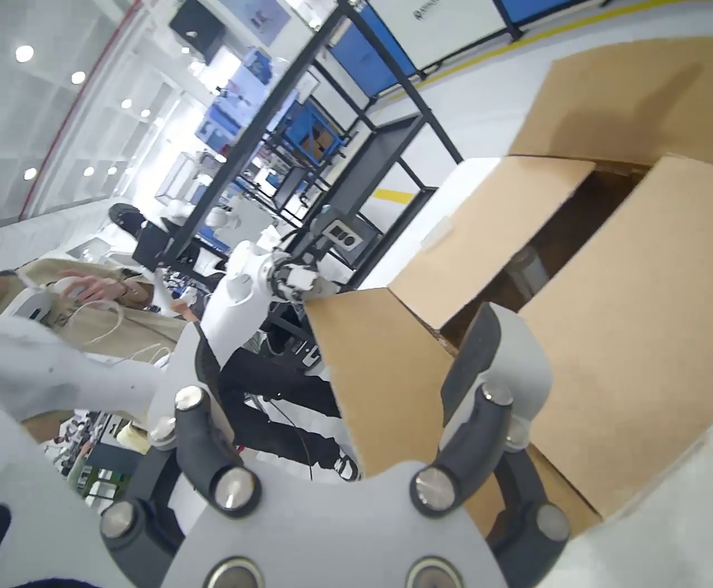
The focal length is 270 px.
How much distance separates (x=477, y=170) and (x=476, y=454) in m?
0.71

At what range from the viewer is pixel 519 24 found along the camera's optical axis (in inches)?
72.07

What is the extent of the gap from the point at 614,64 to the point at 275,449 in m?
1.21

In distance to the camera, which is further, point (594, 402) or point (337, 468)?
point (337, 468)

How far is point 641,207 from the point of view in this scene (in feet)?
0.65

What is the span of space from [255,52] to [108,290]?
3397 millimetres

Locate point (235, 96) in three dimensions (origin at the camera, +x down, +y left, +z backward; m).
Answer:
(-2.240, 1.354, -2.997)

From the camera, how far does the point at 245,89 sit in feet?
9.68

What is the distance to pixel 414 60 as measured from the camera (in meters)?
2.64

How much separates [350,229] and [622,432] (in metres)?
0.34

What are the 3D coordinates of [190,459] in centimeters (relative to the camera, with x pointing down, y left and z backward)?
(4.1, 3.9, -6.3)

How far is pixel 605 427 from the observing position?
0.524 feet

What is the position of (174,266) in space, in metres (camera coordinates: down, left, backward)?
(-0.060, 0.479, -0.712)

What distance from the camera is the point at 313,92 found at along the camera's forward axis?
3.14 metres

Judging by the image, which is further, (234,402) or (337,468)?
(337,468)

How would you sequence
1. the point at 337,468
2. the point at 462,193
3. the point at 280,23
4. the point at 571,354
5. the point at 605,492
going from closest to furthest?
the point at 605,492
the point at 571,354
the point at 462,193
the point at 337,468
the point at 280,23

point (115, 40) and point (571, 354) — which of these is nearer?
point (571, 354)

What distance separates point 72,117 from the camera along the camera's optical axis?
321.6cm

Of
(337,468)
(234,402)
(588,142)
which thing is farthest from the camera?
(337,468)

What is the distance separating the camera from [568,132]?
277 mm

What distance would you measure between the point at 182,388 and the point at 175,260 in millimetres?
762

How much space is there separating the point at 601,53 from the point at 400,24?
3056 millimetres

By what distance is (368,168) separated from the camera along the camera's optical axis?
2.818ft
